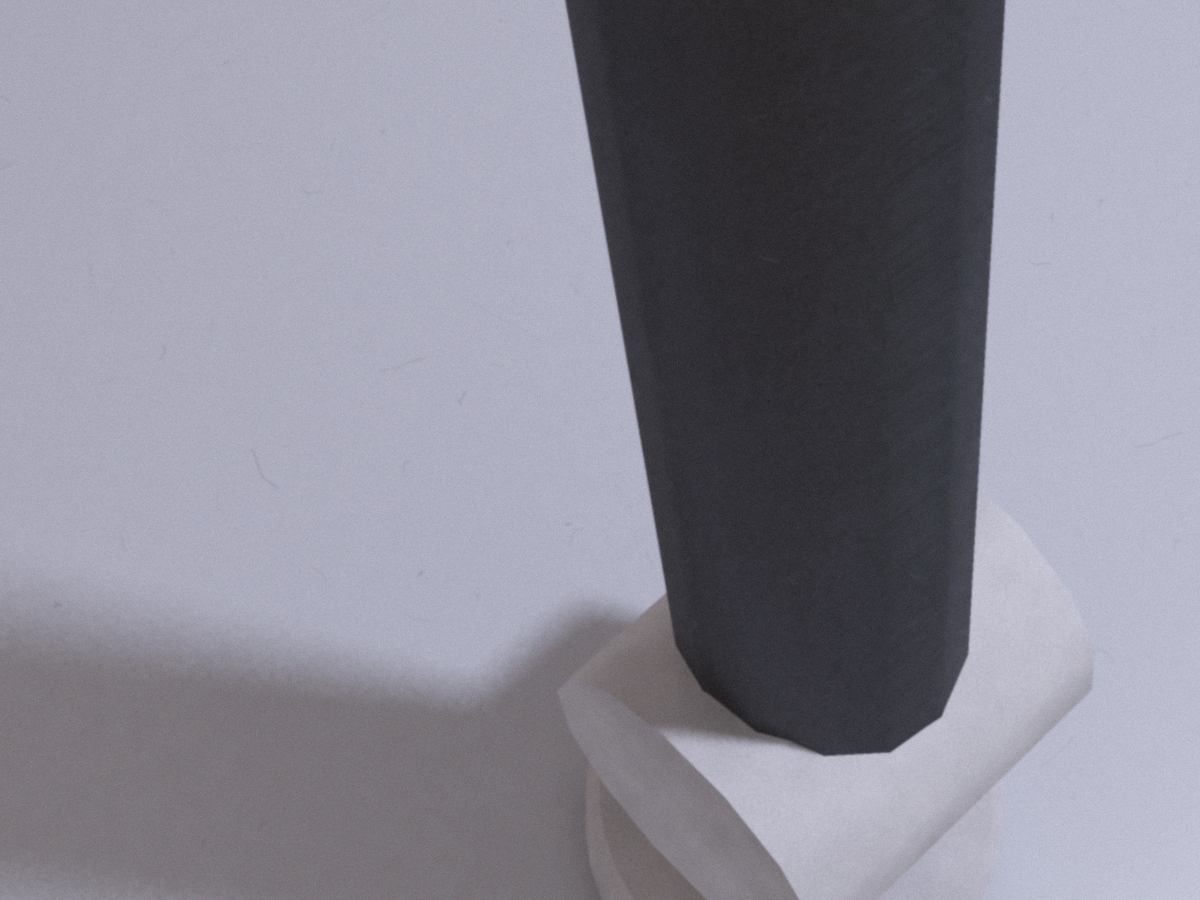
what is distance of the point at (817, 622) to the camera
~0.496 m

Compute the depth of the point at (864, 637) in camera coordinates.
~0.506 m

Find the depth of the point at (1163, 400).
~0.779 m

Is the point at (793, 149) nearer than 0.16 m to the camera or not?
no

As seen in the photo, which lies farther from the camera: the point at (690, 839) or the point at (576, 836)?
the point at (576, 836)

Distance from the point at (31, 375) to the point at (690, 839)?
~0.307 m

